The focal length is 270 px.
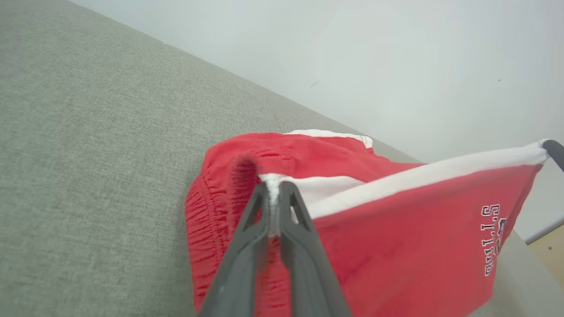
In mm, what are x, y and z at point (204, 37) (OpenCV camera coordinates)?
(-139, -218, 492)

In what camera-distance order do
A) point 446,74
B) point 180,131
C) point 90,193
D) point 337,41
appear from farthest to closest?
point 446,74 → point 337,41 → point 180,131 → point 90,193

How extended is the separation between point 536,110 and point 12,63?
1.01 m

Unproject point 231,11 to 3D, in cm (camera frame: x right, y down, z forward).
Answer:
(-8.8, -25.3, 47.6)

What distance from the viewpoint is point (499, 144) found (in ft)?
2.48

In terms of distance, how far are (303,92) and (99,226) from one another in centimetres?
50.7

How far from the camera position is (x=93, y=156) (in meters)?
0.16

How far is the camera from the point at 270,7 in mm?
485

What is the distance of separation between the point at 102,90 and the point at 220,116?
0.10 meters

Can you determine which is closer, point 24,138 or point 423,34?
point 24,138

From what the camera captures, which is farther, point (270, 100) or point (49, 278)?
point (270, 100)

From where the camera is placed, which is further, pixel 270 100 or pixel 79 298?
pixel 270 100

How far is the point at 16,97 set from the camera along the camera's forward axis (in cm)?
16.0

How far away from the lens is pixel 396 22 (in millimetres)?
532

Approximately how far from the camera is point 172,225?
0.15 metres

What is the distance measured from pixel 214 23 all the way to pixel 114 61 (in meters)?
0.28

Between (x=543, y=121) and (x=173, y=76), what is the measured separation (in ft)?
3.08

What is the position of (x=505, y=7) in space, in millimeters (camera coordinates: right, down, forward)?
(438, -295, 542)

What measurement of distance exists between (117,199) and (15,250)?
0.05 m

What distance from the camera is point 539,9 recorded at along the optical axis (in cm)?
54.9

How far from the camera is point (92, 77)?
8.29 inches

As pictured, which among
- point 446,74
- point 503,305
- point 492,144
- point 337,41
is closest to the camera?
point 503,305

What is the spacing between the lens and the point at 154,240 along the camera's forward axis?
0.460 feet
